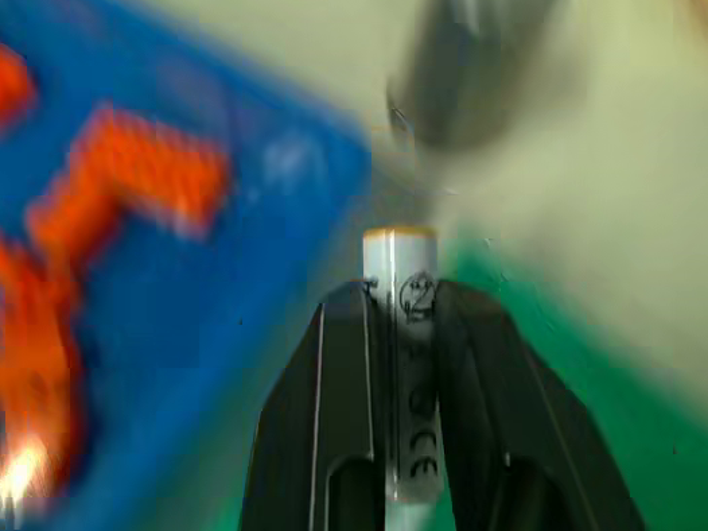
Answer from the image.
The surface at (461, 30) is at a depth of 189mm.
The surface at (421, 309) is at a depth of 90mm.
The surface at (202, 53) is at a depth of 187mm.
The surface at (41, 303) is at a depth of 192mm.
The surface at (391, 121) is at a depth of 250mm.
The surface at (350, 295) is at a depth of 88mm.
